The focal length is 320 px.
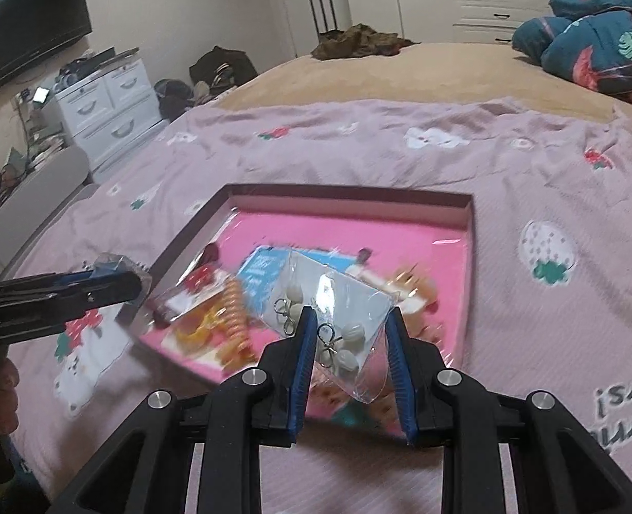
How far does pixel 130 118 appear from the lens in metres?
1.292

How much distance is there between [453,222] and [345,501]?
0.268 metres

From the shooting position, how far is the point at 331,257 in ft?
1.015

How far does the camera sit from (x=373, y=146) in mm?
440

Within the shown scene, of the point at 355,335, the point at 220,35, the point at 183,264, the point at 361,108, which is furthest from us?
the point at 220,35

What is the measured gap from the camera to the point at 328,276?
0.454 feet

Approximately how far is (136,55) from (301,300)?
1762 mm

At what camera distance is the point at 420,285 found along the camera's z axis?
23.3cm

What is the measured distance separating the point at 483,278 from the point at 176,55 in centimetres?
244.2

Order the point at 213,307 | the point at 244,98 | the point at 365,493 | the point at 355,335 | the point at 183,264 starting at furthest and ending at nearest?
the point at 244,98
the point at 183,264
the point at 213,307
the point at 365,493
the point at 355,335

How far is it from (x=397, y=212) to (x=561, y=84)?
0.820m

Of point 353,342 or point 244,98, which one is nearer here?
point 353,342

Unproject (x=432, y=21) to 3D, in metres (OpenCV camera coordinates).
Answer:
(0.841, -1.795, 1.794)

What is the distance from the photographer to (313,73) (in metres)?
1.001

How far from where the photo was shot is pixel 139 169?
0.620 meters

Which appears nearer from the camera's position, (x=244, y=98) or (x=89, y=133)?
(x=244, y=98)

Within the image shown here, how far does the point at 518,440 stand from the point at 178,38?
259.7 centimetres

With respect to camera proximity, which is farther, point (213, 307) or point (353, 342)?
point (213, 307)

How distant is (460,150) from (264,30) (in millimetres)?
3136

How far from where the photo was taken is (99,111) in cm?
112.4

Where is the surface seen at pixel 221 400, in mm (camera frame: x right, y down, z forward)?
(-25, 37, 73)

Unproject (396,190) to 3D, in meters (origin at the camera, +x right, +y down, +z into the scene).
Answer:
(0.081, -0.067, 0.310)

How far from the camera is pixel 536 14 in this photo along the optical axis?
136.7 cm
